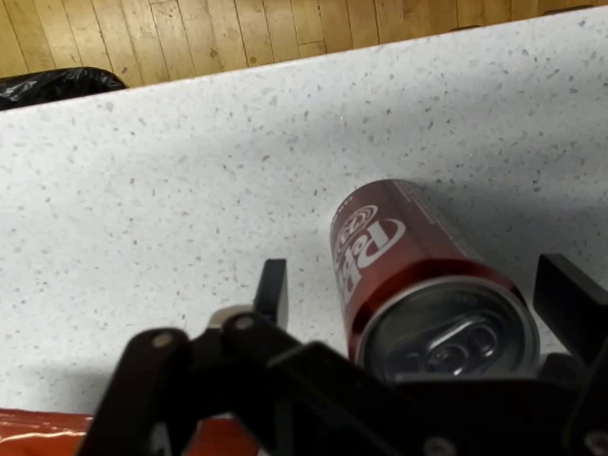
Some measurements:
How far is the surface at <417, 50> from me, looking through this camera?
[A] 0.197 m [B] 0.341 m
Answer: [A]
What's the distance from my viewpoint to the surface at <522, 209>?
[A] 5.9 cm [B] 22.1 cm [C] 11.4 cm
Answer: [B]
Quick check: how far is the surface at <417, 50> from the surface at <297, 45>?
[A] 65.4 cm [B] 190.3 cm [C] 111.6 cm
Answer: [C]
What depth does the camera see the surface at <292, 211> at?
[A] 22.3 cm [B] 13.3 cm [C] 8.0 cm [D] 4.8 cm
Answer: [A]
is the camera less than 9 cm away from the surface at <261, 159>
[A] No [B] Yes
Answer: [A]
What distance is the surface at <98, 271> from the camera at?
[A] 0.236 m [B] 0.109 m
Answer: [A]
